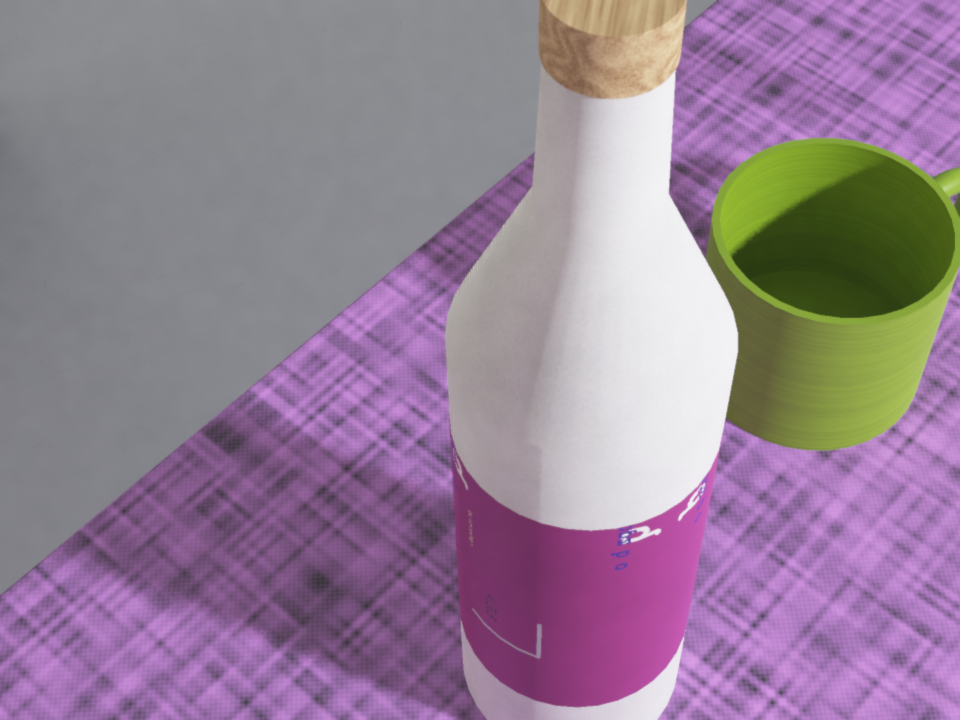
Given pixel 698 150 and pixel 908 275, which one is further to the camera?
pixel 698 150

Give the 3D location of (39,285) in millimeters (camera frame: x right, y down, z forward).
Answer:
(-492, -83, 1789)

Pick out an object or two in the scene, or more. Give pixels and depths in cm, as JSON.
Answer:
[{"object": "mug", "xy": [832, 262], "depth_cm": 65.7}]

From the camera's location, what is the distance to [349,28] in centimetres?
203.5

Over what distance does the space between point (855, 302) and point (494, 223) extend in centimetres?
15.5

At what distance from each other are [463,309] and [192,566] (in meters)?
0.227

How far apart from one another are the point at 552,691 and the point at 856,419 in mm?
174

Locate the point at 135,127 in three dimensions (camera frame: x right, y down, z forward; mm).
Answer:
(-416, -281, 1935)

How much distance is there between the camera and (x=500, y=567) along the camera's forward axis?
0.457 meters

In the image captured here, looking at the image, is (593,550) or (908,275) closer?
(593,550)

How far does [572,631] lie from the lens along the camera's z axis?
470 mm

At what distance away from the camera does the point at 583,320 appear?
37.6 centimetres

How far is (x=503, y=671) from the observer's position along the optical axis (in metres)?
0.509

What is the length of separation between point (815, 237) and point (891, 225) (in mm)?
35

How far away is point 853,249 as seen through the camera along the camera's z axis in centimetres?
64.6

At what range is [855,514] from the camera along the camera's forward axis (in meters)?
0.599

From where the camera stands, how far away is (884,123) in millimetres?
721

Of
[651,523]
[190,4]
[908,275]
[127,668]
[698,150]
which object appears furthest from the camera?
[190,4]
